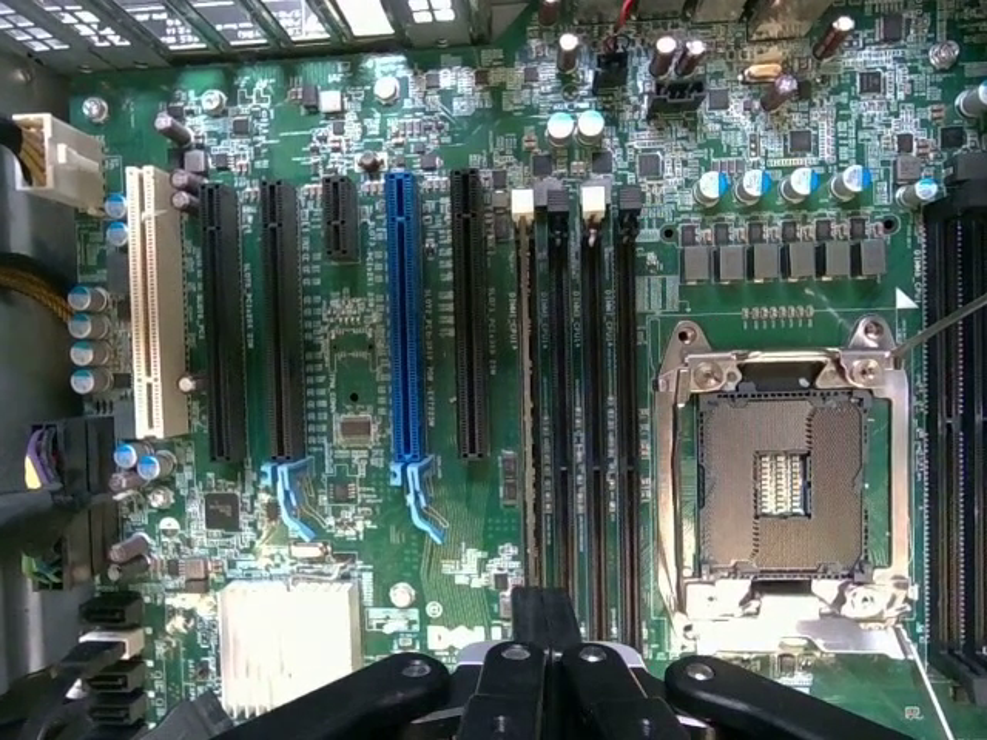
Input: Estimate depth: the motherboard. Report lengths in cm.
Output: 20
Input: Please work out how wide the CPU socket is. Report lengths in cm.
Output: 8
